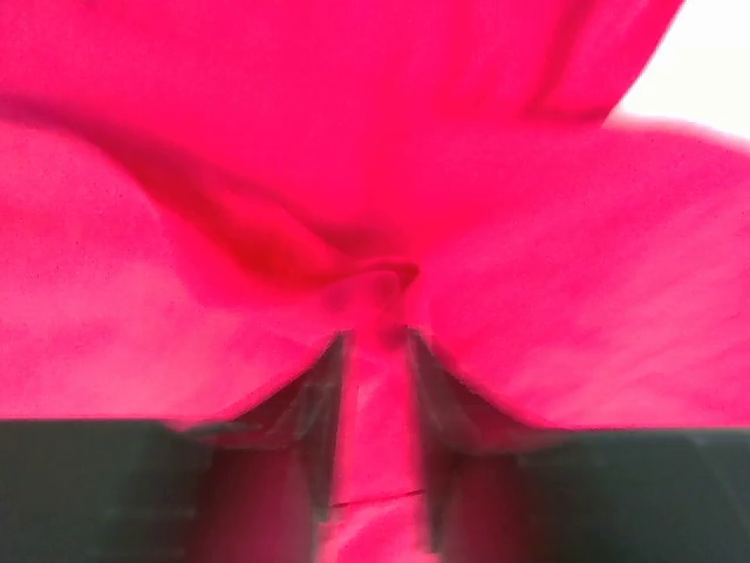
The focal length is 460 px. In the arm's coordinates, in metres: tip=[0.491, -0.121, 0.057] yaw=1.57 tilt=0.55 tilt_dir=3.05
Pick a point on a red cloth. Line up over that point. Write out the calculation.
Red cloth: pixel (240, 181)
Where the gripper would land: (374, 322)
Gap right in the picture ≈ -0.043 m
Gap up in the picture ≈ 0.050 m
Picture right, in the arm's axes = (cos(yaw), sin(yaw)) = (cos(1.57), sin(1.57)) = (0.001, 1.000)
Picture up, in the arm's axes = (-sin(yaw), cos(yaw)) = (-1.000, 0.001)
Move = gap right × picture right + gap up × picture up = -0.043 × (0.001, 1.000) + 0.050 × (-1.000, 0.001) = (-0.050, -0.043) m
Target = tip + move = (0.491, -0.121) + (-0.050, -0.043) = (0.441, -0.164) m
Distance to move = √((-0.050)² + (-0.043)²) = 0.066 m
Lined up already (within 0.02 m)? 0.066 ≥ 0.02, so no
